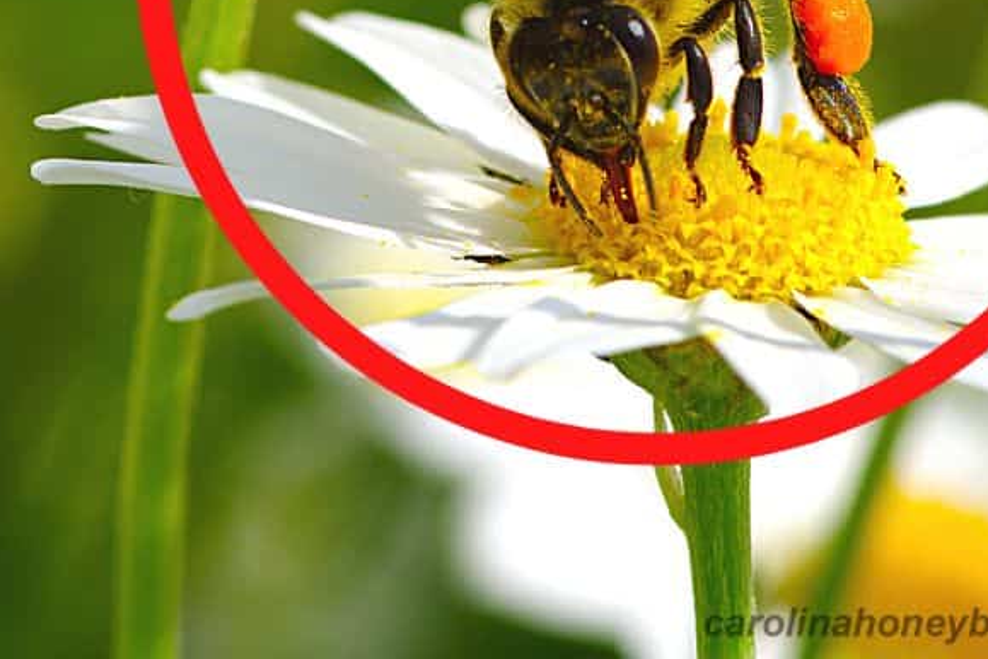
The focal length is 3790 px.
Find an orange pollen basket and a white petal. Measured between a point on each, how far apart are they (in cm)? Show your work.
Orange pollen basket: at (830, 19), depth ≈ 9.6 cm
White petal: at (299, 174), depth ≈ 8.5 cm
Offset across the image ≈ 1.3 cm
Depth offset = 9.6 - 8.5 = 1.1 cm
Total distance = √(offset across the image² + depth offset²) = √(1.3² + 1.1²) = 1.7 cm
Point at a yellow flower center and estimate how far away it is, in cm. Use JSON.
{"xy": [738, 222], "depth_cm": 8.7}
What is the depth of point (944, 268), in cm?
8.8
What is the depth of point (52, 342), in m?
0.141
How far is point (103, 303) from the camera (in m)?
0.144
